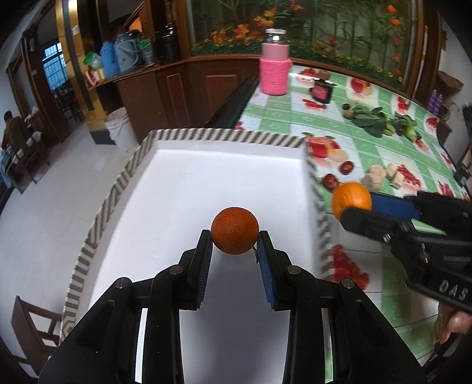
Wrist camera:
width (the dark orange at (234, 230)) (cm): 3.1
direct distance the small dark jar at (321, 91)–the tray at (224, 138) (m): 0.347
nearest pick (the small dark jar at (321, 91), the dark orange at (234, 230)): dark orange
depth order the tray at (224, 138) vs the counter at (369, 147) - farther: counter
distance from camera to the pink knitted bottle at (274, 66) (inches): 14.2
